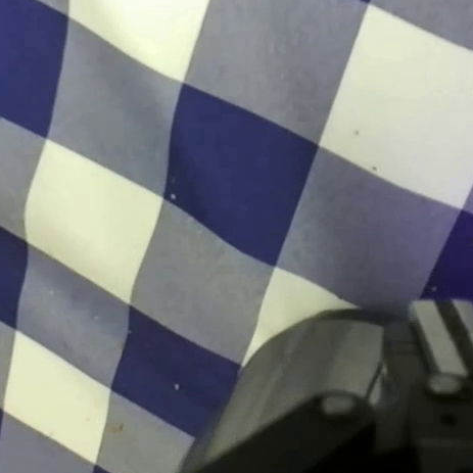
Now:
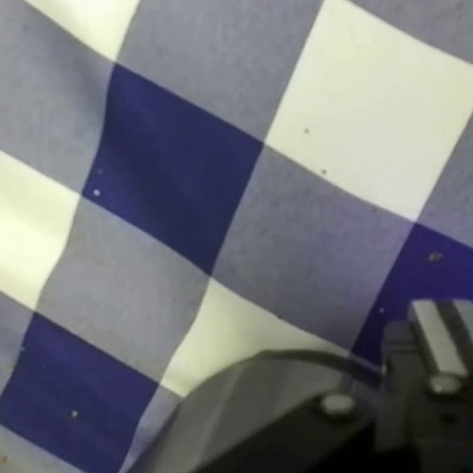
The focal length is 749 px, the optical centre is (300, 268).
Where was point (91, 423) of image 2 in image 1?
[189, 395]
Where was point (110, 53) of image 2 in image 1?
[178, 75]
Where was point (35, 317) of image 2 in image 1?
[130, 308]
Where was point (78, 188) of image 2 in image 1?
[160, 193]
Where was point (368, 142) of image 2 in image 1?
[414, 141]
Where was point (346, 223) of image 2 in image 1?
[400, 215]
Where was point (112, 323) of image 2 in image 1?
[201, 310]
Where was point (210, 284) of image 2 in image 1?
[276, 270]
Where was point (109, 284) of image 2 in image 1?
[195, 276]
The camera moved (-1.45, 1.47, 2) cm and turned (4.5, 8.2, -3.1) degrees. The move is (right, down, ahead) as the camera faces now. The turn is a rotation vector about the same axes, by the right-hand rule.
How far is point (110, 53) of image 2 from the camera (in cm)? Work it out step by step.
Match in image 1: (178, 75)
Lens distortion: small
With the camera's turn undone = (178, 75) rotated by (-4.5, -8.2, 3.1) degrees = (77, 122)
Disparity in y = 122 - 53 = 69 px
Pixels from centre = 122 - 268 = -146 px
Depth = (focal length × move down - pixels from centre × move ahead) / disparity = (749 × 1.47 - (-146) × 2) / 69 = (1101.03 - (-292)) / 69 = 1393.03 / 69 = 20.2 cm
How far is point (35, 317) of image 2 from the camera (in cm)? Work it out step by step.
Match in image 1: (130, 308)
Lens distortion: small
With the camera's turn undone = (130, 308) rotated by (-4.5, -8.2, 3.1) degrees = (7, 358)
Disparity in y = 358 - 317 = 41 px
Pixels from centre = 358 - 268 = 90 px
Depth = (focal length × move down - pixels from centre × move ahead) / disparity = (749 × 1.47 - 90 × 2) / 41 = (1101.03 - 180) / 41 = 921.03 / 41 = 22.5 cm
